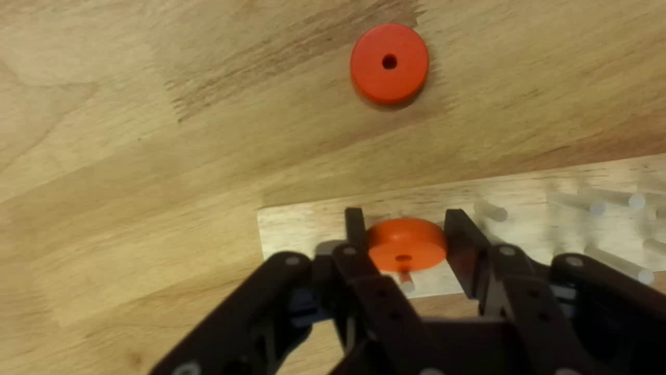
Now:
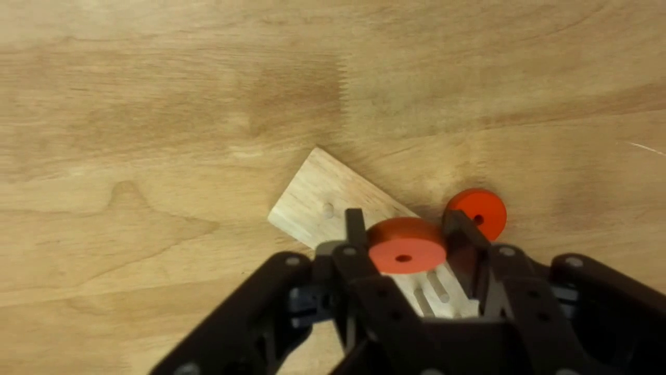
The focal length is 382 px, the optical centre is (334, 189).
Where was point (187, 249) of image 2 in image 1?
[72, 125]
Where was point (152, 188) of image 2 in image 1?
[20, 60]
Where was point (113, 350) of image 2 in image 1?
[22, 277]
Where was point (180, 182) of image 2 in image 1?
[46, 44]
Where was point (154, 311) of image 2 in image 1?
[55, 214]
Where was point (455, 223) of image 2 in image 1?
on the gripper
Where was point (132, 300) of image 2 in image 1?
[29, 205]
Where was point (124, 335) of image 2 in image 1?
[30, 253]
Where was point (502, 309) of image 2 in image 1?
on the gripper
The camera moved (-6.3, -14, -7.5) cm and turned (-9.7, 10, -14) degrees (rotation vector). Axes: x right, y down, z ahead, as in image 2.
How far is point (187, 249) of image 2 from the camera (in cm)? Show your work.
Same point in image 1: (72, 125)
Lens distortion: small
Corrected for the turn = (72, 125) rotated by (9.7, -10, 14) degrees = (-24, -46)
Parallax in y = -46 - 249 = -295 px
Pixels from centre = -46 - 189 = -235 px
Depth = (focal length * move down - pixels from centre * move ahead) / parallax = (382 * (-14) - (-235) * (-7.5)) / (-295) = (-5348 - 1762.5) / (-295) = -7110.5 / (-295) = 24.1 cm
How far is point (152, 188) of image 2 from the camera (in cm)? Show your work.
Same point in image 1: (20, 60)
Lens distortion: small
Corrected for the turn = (20, 60) rotated by (9.7, -10, 14) degrees = (-91, -158)
Parallax in y = -158 - 188 = -346 px
Pixels from centre = -158 - 189 = -347 px
Depth = (focal length * move down - pixels from centre * move ahead) / parallax = (382 * (-14) - (-347) * (-7.5)) / (-346) = (-5348 - 2602.5) / (-346) = -7950.5 / (-346) = 23.0 cm
